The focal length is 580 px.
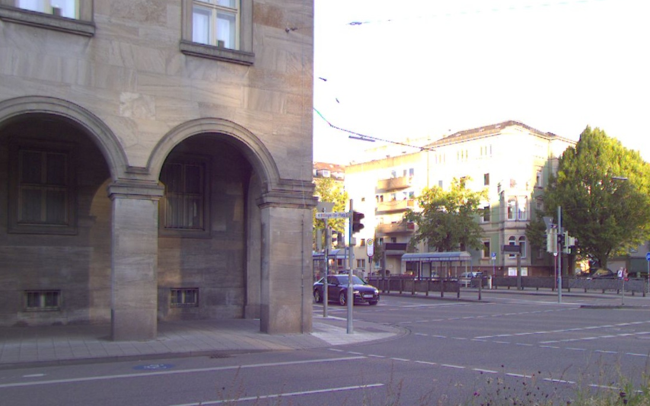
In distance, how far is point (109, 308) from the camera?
1323cm

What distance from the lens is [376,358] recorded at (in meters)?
10.6

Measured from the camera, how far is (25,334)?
43.7 ft

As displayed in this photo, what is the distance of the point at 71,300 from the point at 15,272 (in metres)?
1.49

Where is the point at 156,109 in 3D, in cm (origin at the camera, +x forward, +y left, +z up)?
(1399, 382, 202)

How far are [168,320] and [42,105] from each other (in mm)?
6248

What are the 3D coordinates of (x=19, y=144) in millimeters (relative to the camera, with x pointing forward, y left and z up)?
(15970, 7868, 1419)

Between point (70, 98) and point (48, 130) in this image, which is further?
point (48, 130)

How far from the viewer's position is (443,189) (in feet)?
201

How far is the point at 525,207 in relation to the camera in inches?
2420

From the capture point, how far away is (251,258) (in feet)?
59.4

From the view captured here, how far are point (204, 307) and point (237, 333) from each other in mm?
3910

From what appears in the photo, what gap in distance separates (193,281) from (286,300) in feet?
12.6

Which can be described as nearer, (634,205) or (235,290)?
(235,290)

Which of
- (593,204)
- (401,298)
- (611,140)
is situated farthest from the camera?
(611,140)

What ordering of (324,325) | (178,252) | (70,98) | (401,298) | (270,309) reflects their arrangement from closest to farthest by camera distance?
(70,98) → (270,309) → (324,325) → (178,252) → (401,298)

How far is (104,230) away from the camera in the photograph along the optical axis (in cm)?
1657

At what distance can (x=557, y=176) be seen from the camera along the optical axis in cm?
5681

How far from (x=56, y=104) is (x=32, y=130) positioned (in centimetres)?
353

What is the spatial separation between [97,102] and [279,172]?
14.4 ft

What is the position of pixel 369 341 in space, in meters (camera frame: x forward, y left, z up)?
(13.62, -1.05, -3.15)

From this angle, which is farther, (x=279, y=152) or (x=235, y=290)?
(x=235, y=290)

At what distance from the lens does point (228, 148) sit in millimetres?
18285
